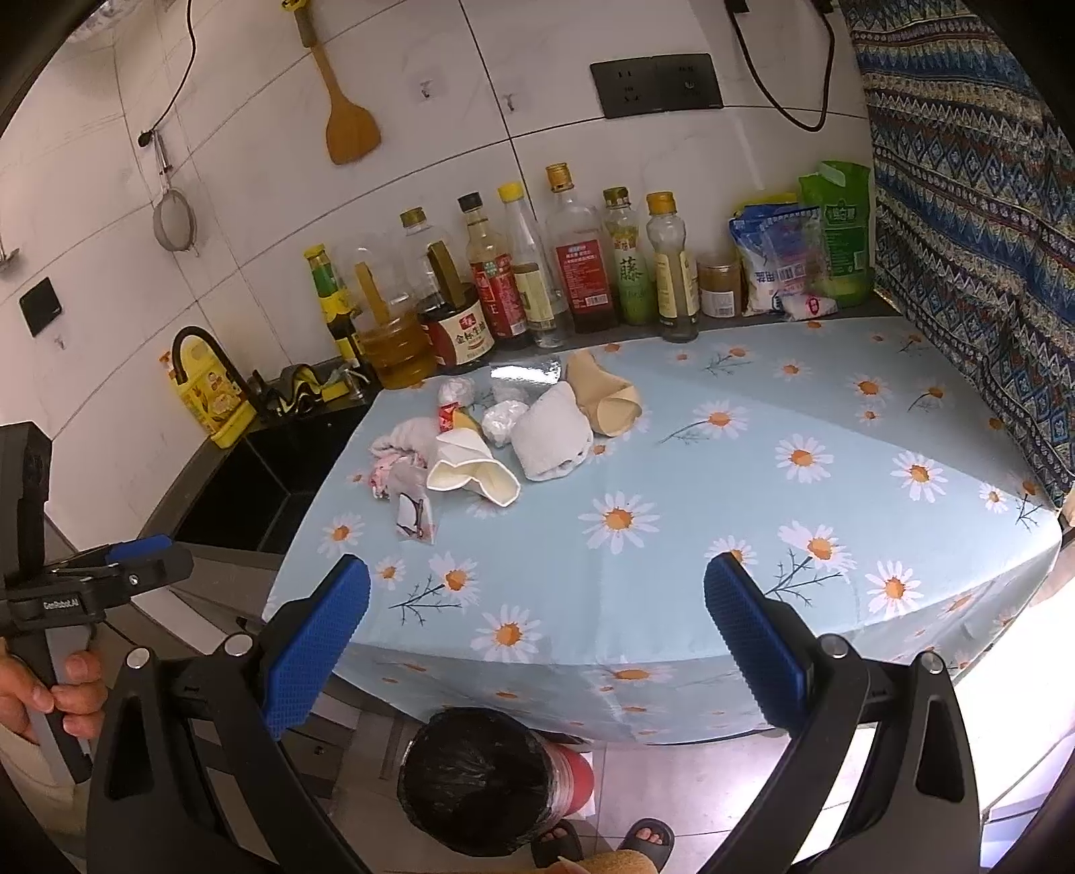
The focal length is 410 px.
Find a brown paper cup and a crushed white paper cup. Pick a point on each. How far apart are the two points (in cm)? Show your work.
Brown paper cup: at (609, 405), depth ~ 39.0 cm
Crushed white paper cup: at (471, 471), depth ~ 35.7 cm
Difference across the image ~ 14.1 cm
Depth difference = 39.0 - 35.7 = 3.3 cm
Distance = sqrt(difference across the image**2 + depth difference**2) = sqrt(14.1**2 + 3.3**2) = 14.5 cm
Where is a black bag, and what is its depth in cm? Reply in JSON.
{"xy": [484, 780], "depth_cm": 54.2}
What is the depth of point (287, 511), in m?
0.803
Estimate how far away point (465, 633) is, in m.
0.298
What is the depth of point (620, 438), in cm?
41.3
